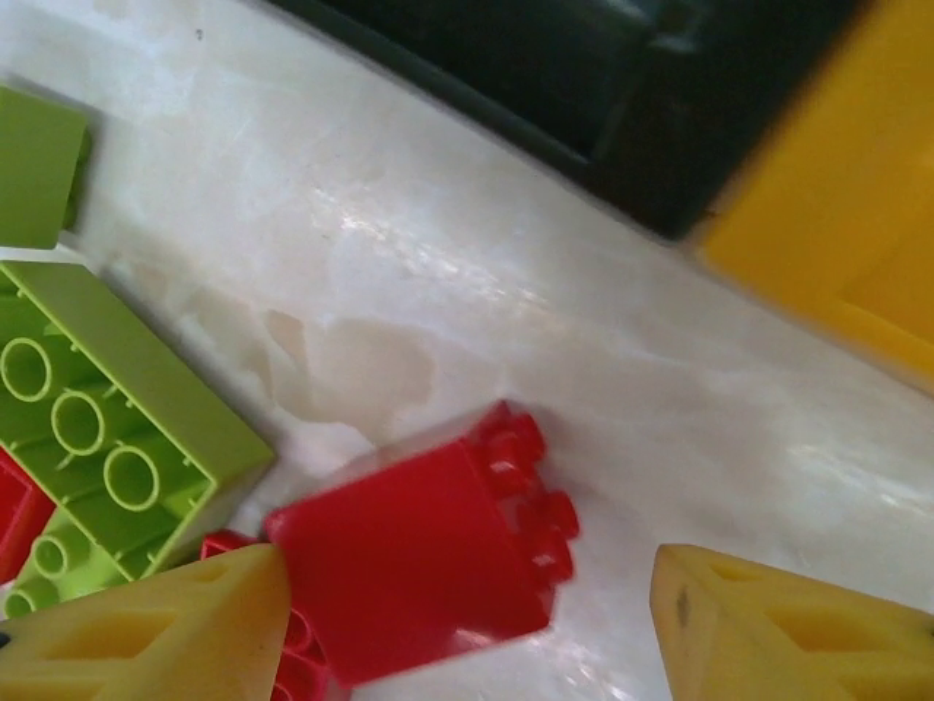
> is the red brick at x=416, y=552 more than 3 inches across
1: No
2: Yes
1
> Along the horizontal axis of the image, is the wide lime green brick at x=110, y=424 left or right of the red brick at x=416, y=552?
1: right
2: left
2
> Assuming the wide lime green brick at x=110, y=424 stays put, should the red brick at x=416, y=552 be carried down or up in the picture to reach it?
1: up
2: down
1
